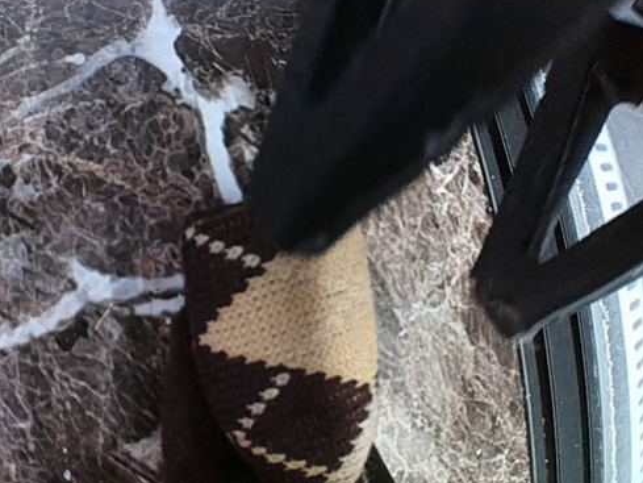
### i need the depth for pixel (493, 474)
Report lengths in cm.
about 14.1 cm

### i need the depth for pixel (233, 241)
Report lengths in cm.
about 7.5 cm

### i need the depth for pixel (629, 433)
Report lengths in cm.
about 18.8 cm

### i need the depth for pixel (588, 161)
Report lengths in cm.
about 20.2 cm

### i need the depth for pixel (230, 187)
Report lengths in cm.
about 11.4 cm

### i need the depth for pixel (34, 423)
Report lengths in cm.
about 8.1 cm

